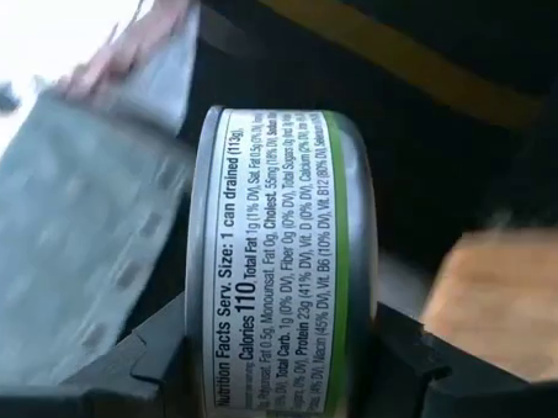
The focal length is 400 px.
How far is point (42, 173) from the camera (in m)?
1.119
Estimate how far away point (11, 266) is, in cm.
106.7
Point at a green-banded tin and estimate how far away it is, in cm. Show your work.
Pixel: (271, 271)
Edge pixels: (187, 270), (372, 276)
Size in the image = √((372 − 187)² + (276 − 270)²) = 185 px
Physical size ≈ 3.5 cm
Depth = focal length × physical size ÷ size in the image = 400 × 3.5 ÷ 185 = 7.6 cm
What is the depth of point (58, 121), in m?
1.147
